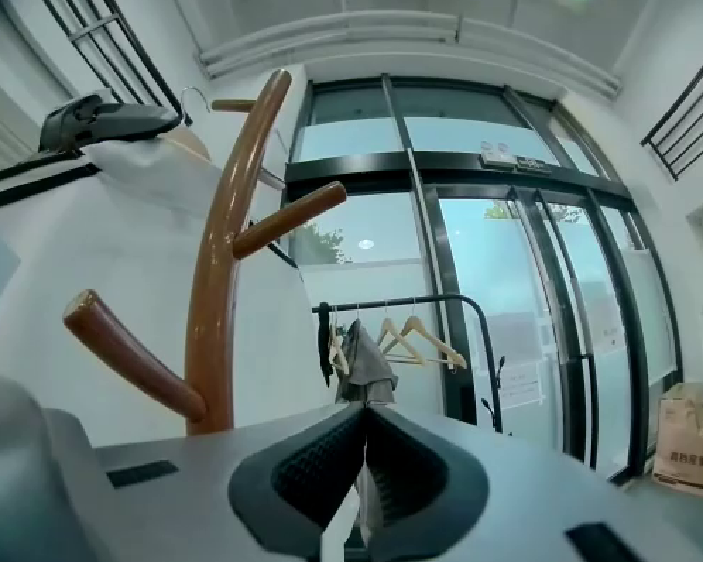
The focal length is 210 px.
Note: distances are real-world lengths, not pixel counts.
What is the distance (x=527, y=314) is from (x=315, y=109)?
2640 mm

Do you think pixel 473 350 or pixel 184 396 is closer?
pixel 184 396

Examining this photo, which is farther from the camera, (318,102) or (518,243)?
(318,102)

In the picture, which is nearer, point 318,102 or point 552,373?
point 552,373

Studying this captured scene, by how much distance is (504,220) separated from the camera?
1.253 metres

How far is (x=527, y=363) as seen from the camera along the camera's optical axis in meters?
0.923

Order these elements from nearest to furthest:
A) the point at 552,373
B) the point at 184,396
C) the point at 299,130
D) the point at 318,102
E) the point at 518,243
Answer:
1. the point at 184,396
2. the point at 552,373
3. the point at 518,243
4. the point at 299,130
5. the point at 318,102

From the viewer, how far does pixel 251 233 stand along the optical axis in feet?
0.481

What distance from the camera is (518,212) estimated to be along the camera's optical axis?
1.242 m

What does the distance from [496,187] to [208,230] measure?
1.785 m

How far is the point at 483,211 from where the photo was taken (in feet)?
4.251

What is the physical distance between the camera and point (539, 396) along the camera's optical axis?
0.846 m

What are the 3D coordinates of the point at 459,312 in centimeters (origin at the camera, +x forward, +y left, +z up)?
(106.1, -58.5, -16.9)

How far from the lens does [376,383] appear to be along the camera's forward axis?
20.99 inches

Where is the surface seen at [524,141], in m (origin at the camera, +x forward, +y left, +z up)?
(1.516, -1.654, 1.405)

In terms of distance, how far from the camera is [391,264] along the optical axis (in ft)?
4.131

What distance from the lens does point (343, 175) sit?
1430 mm

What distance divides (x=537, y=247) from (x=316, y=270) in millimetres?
1437

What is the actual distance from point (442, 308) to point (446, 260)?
0.312 m

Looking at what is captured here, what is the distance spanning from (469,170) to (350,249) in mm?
1047

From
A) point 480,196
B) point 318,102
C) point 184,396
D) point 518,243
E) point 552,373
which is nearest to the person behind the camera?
point 184,396

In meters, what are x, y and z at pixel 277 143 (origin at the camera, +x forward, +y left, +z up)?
(1.360, 0.536, 0.982)

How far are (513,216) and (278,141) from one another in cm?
176.6
